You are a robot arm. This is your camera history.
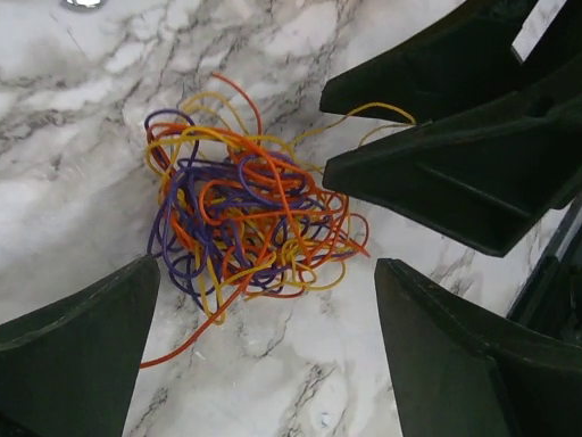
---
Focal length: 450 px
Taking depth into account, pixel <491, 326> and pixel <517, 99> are 9.6 cm apart.
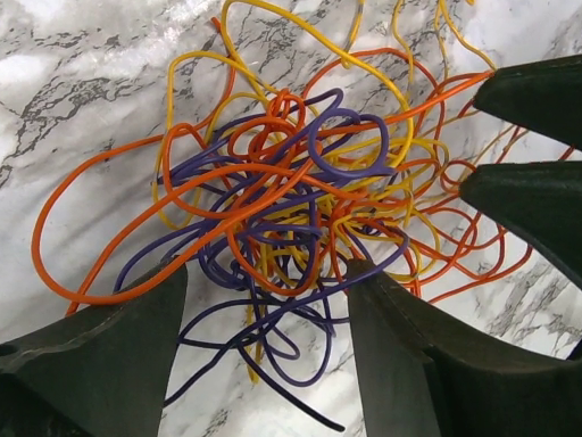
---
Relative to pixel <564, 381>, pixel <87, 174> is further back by 10.7 cm.
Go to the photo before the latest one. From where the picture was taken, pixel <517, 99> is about 15.2 cm away.
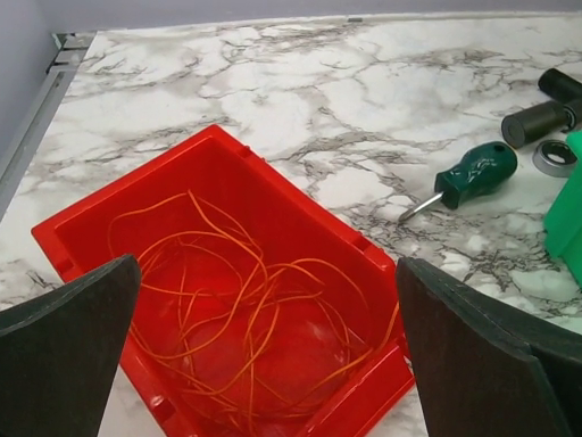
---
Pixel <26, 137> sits 41.4 cm from the camera.
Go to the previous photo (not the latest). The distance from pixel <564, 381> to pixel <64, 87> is 15.1 cm.
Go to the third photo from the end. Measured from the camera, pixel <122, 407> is 11.5 cm away.
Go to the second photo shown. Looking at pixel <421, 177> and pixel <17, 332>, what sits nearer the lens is pixel <17, 332>.
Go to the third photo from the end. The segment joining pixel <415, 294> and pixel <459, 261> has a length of 27.4 cm.
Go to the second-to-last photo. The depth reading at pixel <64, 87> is 14.1 cm.
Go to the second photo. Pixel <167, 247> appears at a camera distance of 16.5 cm.
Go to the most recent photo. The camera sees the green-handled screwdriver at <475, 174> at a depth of 31.1 cm.
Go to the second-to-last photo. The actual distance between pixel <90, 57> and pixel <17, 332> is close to 9.3 cm.
